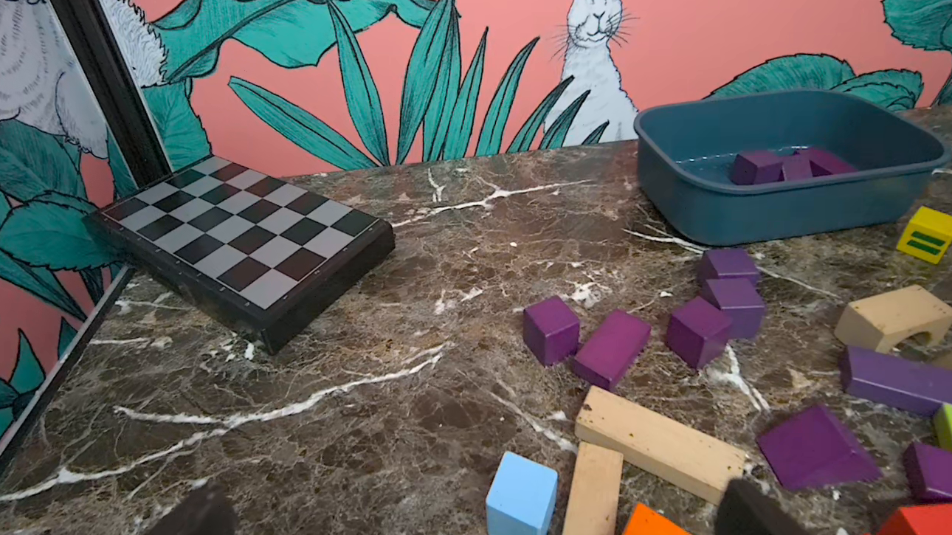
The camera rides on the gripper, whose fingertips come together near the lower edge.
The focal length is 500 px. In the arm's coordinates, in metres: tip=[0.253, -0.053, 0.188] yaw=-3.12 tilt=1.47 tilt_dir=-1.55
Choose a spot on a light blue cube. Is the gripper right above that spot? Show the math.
Light blue cube: pixel (525, 482)
Going straight down, the gripper lands: below the image
Error right in the image ≈ 0.021 m
Error up in the image ≈ 0.092 m
Image right, in the arm's axes = (cos(yaw), sin(yaw)) = (cos(-3.12), sin(-3.12)) = (-1.000, -0.022)
Image up, in the arm's axes = (-sin(yaw), cos(yaw)) = (0.022, -1.000)
Move = error right × image right + error up × image up = 0.021 × (-1.000, -0.022) + 0.092 × (0.022, -1.000) = (-0.019, -0.092) m
Target = tip + move = (0.253, -0.053) + (-0.019, -0.092) = (0.234, -0.145) m
Distance to move = √((-0.019)² + (-0.092)²) = 0.094 m
Lined up (within 0.02 m)? 0.094 ≥ 0.02, so no
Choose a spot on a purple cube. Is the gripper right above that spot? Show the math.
Purple cube: pixel (550, 319)
Going straight down, the gripper lands: below the image
Error right in the image ≈ 0.048 m
Error up in the image ≈ 0.202 m
Image right, in the arm's axes = (cos(yaw), sin(yaw)) = (cos(-3.12), sin(-3.12)) = (-1.000, -0.022)
Image up, in the arm's axes = (-sin(yaw), cos(yaw)) = (0.022, -1.000)
Move = error right × image right + error up × image up = 0.048 × (-1.000, -0.022) + 0.202 × (0.022, -1.000) = (-0.044, -0.203) m
Target = tip + move = (0.253, -0.053) + (-0.044, -0.203) = (0.209, -0.256) m
Distance to move = √((-0.044)² + (-0.203)²) = 0.208 m
Lined up (within 0.02 m)? 0.208 ≥ 0.02, so no
